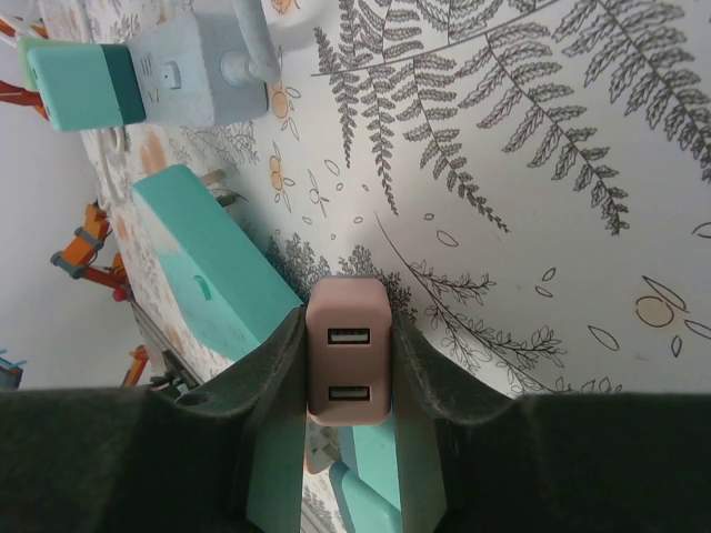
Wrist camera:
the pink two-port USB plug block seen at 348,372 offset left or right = 0.001 meters left
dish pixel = not in this picture
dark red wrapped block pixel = no dark red wrapped block in this image
